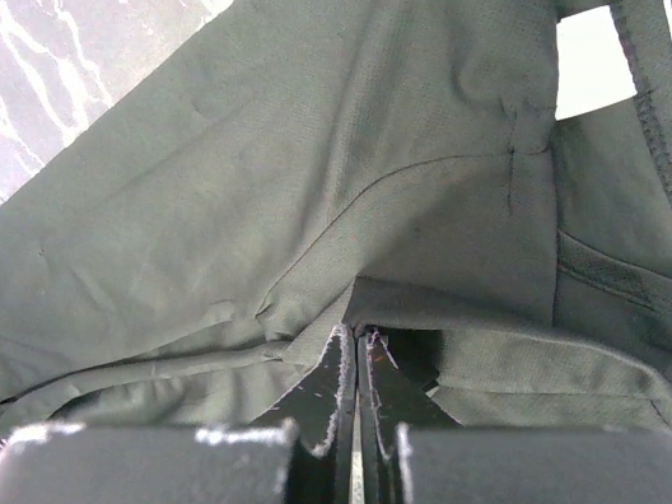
Q1. distance from camera to point (x=175, y=208)?
a) 27.6 cm b) 18.7 cm
A1. a)

Q2. How far does point (x=568, y=13) lie from the point of view of this shot?
a) 5.7 cm b) 9.6 cm c) 27.0 cm d) 16.1 cm
A2. d)

Q3. what is the distance from camera to point (x=5, y=348) minus the distance to point (x=508, y=111)
a) 51.4 cm b) 25.0 cm c) 105.5 cm d) 216.6 cm
A3. b)

Q4. From where this photo was taken, how far away is point (x=19, y=180)?
a) 8.3 cm b) 4.2 cm c) 32.6 cm d) 16.5 cm
A4. c)

Q5. Can you measure point (x=568, y=13) to point (x=508, y=111)?
a) 2.4 cm b) 3.6 cm
A5. b)

Q6. whether point (x=434, y=360) is farther from the viewer than point (x=144, y=465)
a) Yes b) No
A6. a)

Q7. Give me the direct distance from point (x=144, y=465) to point (x=175, y=208).
a) 39.2 cm b) 25.7 cm
A7. b)

Q8. How far is it from point (x=434, y=360) over to point (x=19, y=180)?
a) 13.6 cm b) 19.6 cm c) 28.2 cm
A8. c)

